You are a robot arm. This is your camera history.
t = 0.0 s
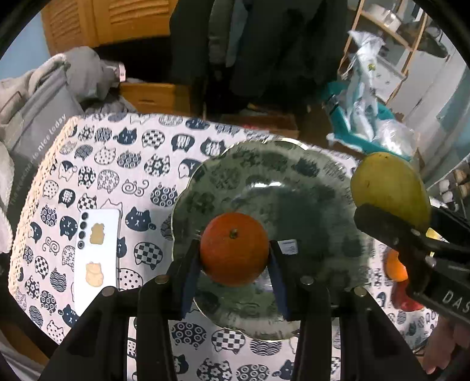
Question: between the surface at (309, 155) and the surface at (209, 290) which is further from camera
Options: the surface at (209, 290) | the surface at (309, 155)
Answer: the surface at (309, 155)

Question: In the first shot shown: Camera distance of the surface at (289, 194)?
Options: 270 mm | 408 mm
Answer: 270 mm

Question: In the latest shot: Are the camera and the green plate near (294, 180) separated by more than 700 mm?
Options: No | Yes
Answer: No

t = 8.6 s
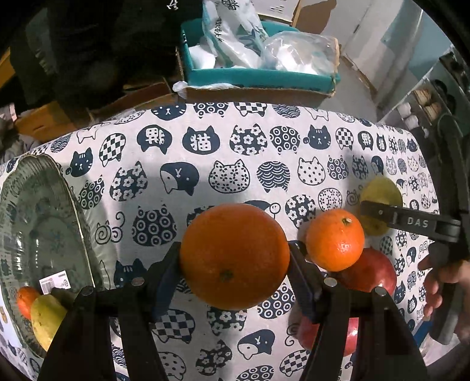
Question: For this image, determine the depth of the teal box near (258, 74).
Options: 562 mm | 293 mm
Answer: 293 mm

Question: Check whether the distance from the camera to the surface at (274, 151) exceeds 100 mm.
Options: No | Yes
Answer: Yes

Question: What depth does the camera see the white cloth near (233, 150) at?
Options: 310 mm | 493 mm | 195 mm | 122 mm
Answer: 195 mm

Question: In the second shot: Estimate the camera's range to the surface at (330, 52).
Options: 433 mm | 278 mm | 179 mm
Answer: 278 mm

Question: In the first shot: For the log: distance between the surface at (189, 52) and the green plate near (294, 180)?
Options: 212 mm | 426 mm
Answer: 426 mm

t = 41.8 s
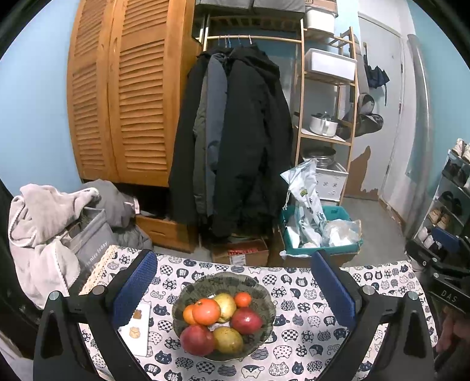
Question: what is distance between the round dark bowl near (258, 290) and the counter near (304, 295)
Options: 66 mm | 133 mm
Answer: 133 mm

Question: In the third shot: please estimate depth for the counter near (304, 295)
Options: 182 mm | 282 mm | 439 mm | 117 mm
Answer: 439 mm

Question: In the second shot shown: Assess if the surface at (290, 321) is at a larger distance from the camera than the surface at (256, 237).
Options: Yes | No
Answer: Yes

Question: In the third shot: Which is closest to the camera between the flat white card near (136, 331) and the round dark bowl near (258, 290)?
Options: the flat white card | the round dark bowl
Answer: the flat white card

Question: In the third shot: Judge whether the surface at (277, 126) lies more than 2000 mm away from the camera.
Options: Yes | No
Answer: No

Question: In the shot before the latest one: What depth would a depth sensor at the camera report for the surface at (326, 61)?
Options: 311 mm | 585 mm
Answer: 311 mm

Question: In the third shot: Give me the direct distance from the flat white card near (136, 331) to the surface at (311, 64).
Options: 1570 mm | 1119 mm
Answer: 1119 mm

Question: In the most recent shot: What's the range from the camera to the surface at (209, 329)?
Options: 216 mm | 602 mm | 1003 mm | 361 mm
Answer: 361 mm

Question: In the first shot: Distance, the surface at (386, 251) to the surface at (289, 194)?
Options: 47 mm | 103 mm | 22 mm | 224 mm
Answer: 224 mm

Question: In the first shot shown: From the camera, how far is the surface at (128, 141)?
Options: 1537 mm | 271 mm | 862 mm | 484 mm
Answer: 271 mm

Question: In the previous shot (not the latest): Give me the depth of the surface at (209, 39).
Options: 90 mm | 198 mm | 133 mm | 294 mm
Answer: 294 mm

